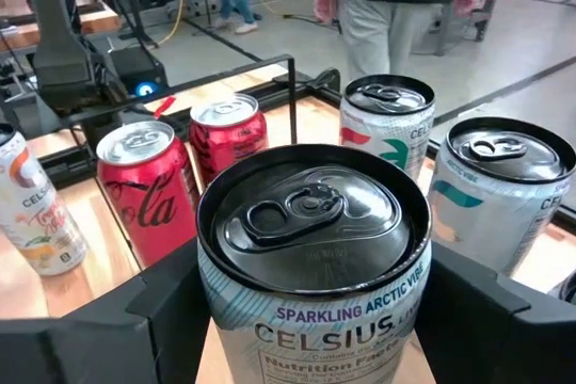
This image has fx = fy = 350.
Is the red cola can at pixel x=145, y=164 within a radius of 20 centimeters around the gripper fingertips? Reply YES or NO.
YES
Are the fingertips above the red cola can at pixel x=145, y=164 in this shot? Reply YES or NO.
NO.
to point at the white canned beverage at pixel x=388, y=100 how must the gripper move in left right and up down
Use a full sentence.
In the wrist camera view, aligning the jaws with the white canned beverage at pixel x=388, y=100 takes a move of 5.3 centimeters right and 3.3 centimeters up.
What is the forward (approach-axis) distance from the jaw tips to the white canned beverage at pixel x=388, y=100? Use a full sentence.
In the gripper's forward direction, the gap from the tips to the white canned beverage at pixel x=388, y=100 measures 11.6 centimeters.
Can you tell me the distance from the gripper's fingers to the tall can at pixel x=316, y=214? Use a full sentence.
The straight-line distance between the gripper tips and the tall can at pixel x=316, y=214 is 3.1 centimeters.
